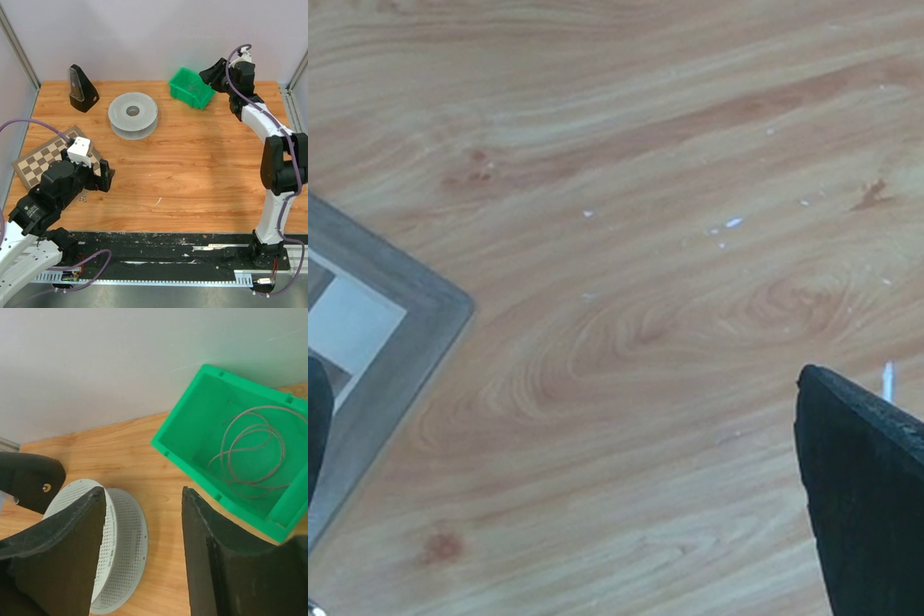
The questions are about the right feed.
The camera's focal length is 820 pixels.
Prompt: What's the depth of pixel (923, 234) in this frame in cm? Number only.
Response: 40.9

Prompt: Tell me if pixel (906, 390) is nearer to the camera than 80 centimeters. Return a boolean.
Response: true

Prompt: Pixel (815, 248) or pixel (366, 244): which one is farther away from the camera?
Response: pixel (815, 248)

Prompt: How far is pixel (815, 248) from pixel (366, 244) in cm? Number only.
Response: 20.9

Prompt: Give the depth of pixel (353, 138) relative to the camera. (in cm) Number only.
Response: 37.5

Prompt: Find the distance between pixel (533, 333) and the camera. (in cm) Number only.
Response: 36.4

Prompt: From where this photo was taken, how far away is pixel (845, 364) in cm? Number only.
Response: 38.5

